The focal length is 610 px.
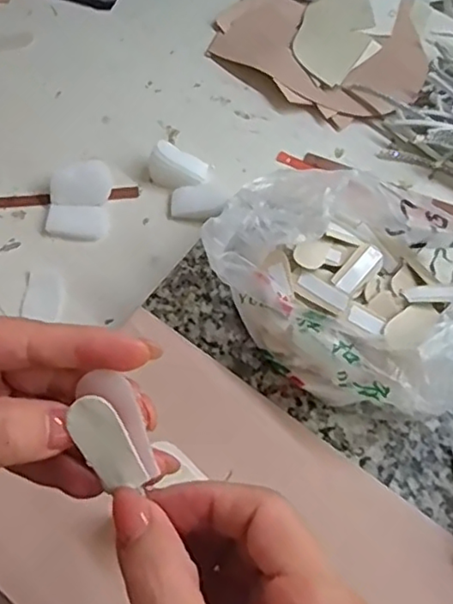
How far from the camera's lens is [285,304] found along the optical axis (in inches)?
13.61

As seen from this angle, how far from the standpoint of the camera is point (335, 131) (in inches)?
19.54

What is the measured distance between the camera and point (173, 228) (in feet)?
1.457

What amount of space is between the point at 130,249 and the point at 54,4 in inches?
11.09

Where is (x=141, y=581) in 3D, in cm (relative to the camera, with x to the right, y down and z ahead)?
(-2.7, 8.5, 20.4)

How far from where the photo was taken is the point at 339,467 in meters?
0.361

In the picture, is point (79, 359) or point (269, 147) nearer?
point (79, 359)

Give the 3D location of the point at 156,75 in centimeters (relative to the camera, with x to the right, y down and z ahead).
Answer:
(-6.1, -19.7, 50.7)

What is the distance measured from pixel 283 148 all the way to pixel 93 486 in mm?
329

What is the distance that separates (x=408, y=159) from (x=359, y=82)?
80 millimetres

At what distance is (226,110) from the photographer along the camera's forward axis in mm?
501

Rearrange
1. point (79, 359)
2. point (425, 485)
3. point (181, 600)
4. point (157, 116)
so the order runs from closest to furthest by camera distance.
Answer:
point (181, 600), point (79, 359), point (425, 485), point (157, 116)

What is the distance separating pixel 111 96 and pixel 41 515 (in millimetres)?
323

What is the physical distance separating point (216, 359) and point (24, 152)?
232mm

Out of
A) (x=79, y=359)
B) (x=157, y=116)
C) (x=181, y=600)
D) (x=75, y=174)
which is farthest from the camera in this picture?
(x=157, y=116)

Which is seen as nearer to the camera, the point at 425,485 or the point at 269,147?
the point at 425,485

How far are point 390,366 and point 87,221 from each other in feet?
0.767

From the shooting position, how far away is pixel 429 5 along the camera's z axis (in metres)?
0.572

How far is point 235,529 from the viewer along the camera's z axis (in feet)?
0.720

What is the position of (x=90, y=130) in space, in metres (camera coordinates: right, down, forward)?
(-0.111, -0.140, 0.477)

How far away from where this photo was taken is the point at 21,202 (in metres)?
0.440

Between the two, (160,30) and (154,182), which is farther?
(160,30)

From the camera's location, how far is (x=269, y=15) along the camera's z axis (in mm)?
545
